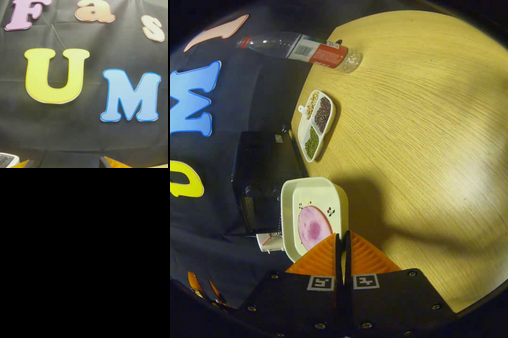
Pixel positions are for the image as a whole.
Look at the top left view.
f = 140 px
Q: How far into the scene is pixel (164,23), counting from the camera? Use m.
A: Maybe 0.826 m.
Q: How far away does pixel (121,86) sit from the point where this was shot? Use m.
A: It's about 0.748 m away.
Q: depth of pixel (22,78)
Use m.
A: Somewhere near 0.720 m.
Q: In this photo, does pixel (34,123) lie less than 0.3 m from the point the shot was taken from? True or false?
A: false
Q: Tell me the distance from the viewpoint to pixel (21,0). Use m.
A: Somewhere near 0.810 m.
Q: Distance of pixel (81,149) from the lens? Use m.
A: Somewhere near 0.697 m.
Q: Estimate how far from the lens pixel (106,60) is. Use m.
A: It's about 0.769 m away.
